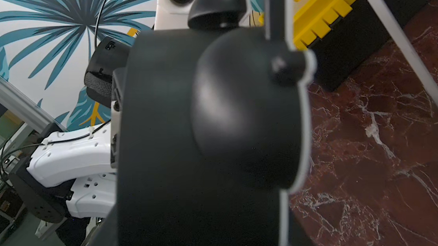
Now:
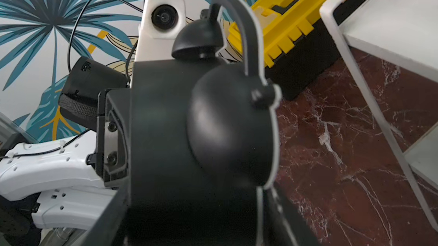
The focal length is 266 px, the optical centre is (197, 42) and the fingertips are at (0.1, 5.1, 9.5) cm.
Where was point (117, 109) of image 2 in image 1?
[118, 86]
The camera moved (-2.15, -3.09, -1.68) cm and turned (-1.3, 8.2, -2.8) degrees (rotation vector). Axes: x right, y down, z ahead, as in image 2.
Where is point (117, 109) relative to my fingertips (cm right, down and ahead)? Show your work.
In image 1: (118, 86)
Lens distortion: small
Corrected for the turn = (118, 86) rotated by (1.3, -8.2, 2.8) degrees = (73, 77)
Shift in x = 73 − 117 = -44 px
Pixels from centre = 73 − 197 = -124 px
Depth = (focal length × move right − pixels from centre × move ahead) / shift = (266 × (-2.15) − (-124) × (-1.68)) / (-44) = (-571.9 − 208.32) / (-44) = -780.22 / (-44) = 17.7 cm
Right of the camera ≈ -5.4 cm
Down from the camera ≈ 4.2 cm
Offset = (right, down, depth) − fingertips = (-5.4, 4.2, 17.7) − (0.1, 5.1, 9.5) = (-5.5, -0.9, 8.2) cm
Is that point where the fingertips would close? no
